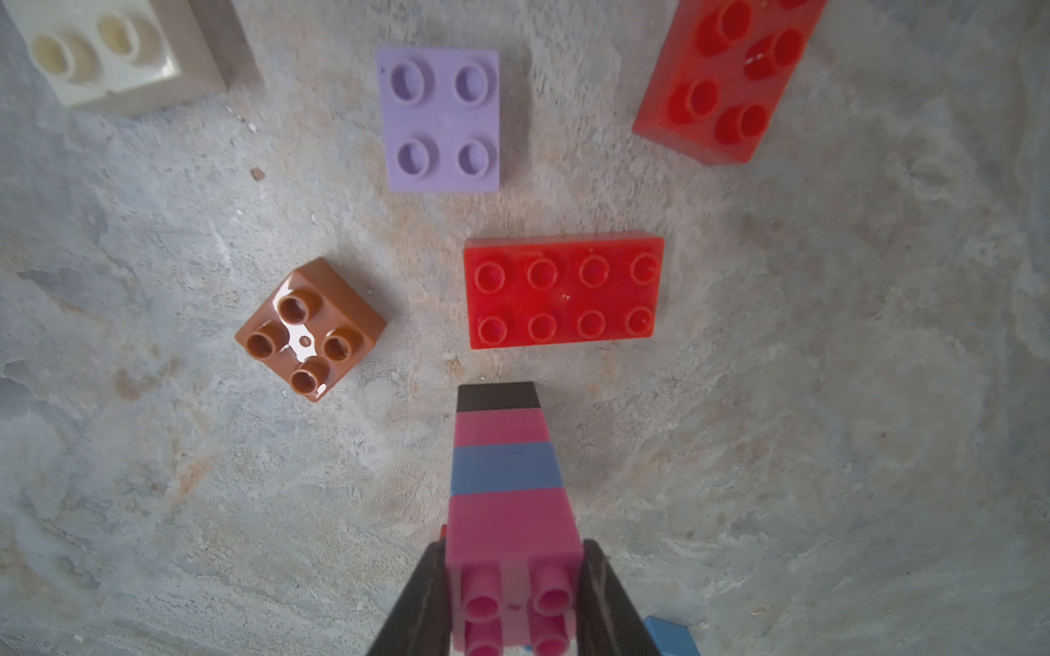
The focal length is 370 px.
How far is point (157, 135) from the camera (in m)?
0.102
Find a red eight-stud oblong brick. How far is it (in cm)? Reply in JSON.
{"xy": [561, 291], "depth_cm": 10.5}
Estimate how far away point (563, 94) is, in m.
0.105
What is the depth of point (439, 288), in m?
0.124
